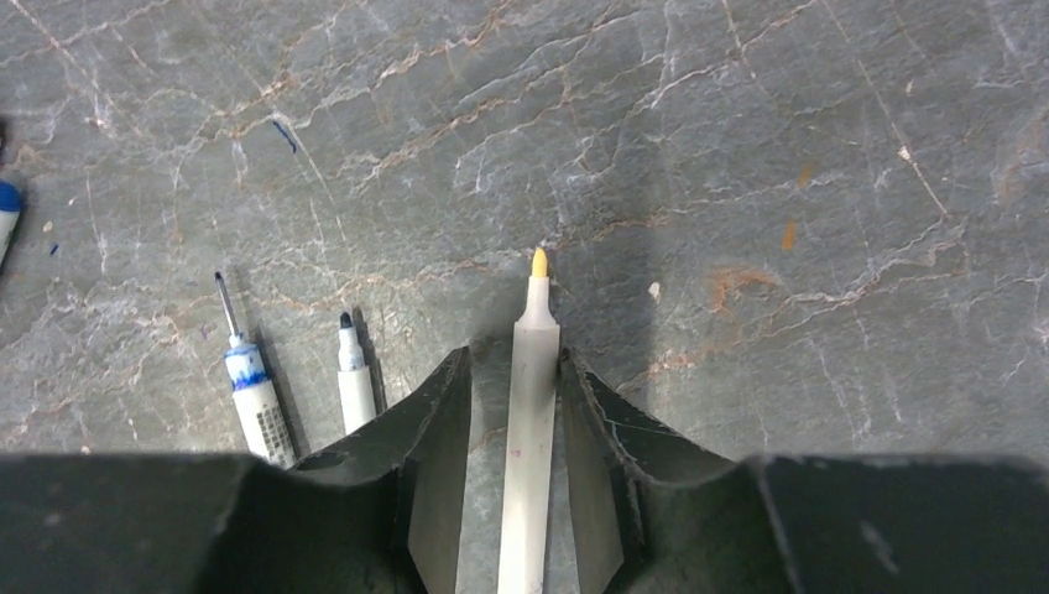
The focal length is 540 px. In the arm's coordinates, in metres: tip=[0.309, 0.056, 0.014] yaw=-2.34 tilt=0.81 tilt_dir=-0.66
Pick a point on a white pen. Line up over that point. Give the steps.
White pen: pixel (355, 378)
Where the gripper would land: (516, 358)
Offset right in the image ≈ -0.046 m
Offset up in the image ≈ -0.007 m
Image right, in the arm's axes = (cos(yaw), sin(yaw)) = (cos(-2.34), sin(-2.34)) = (-0.696, -0.718)
Image up, in the arm's axes = (-sin(yaw), cos(yaw)) = (0.718, -0.696)
Move = offset right * image right + offset up * image up = -0.046 * (-0.696, -0.718) + (-0.007) * (0.718, -0.696) = (0.027, 0.038) m
Goal = tip + move = (0.309, 0.056) + (0.027, 0.038) = (0.336, 0.094) m
Distance to move = sqrt(0.027^2 + 0.038^2) = 0.047 m
Already lined up (within 0.02 m)? 0.047 >= 0.02, so no
